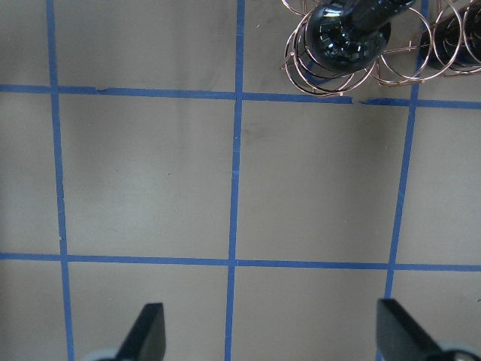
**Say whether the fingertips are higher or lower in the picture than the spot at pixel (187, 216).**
lower

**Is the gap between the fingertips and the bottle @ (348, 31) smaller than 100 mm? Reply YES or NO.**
NO

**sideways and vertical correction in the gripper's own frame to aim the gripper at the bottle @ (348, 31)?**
right: 73 mm, up: 166 mm

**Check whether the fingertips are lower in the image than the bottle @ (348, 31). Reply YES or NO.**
YES

